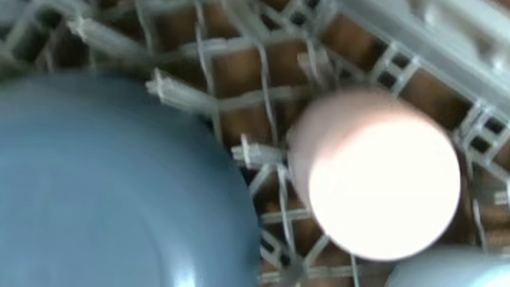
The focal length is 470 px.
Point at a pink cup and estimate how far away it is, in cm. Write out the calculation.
Pixel: (375, 164)
Edge pixels: (329, 234), (418, 110)
Span in the image = √((418 - 329)² + (234 - 110)²) = 153 px
Actual span ≈ 5.7 cm
Depth = focal length × actual span / span in the image = 470 × 5.7 / 153 = 17.5 cm
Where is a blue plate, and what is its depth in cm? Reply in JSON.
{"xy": [70, 207], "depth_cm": 21.3}
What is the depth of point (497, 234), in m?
0.28
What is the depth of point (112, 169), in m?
0.21
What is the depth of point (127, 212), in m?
0.21
